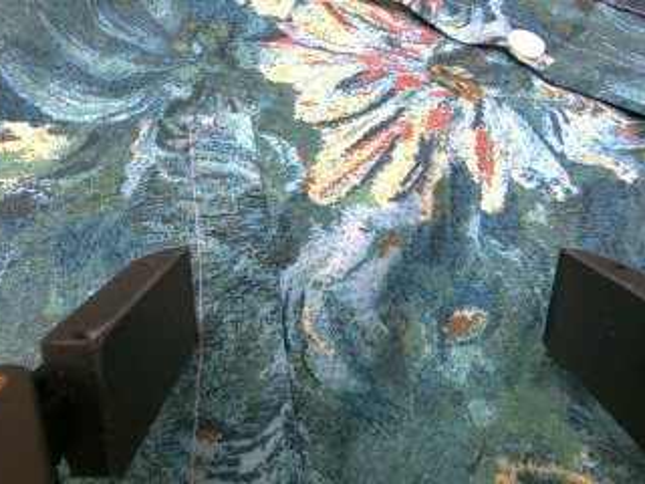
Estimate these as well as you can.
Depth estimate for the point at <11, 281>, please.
about 4.4 inches
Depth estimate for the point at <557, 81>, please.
about 5.4 inches
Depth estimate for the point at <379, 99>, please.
about 5.3 inches
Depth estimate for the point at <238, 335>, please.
about 4.0 inches
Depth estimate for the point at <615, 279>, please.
about 2.8 inches
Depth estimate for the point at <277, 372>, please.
about 3.9 inches
